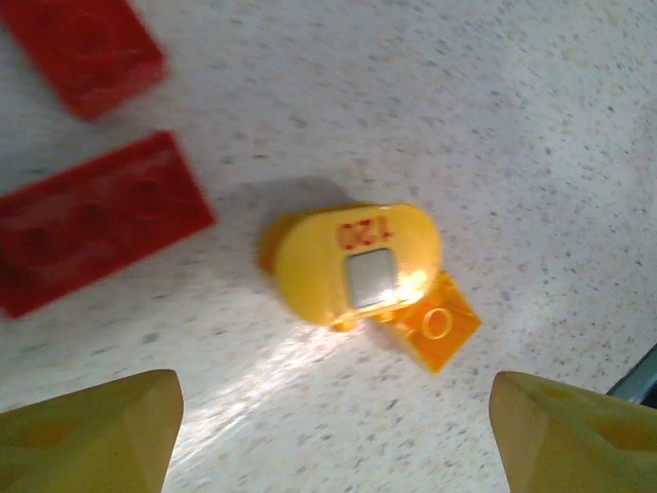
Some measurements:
From the camera's view, would pushing the red lego at (87, 221) on its left side make it slide toward the yellow-orange lego at (347, 264)?
yes

If the robot finishes with the yellow-orange lego at (347, 264) and moves on to the red lego at (87, 221), is its sideways motion in the image to the right or left?
left

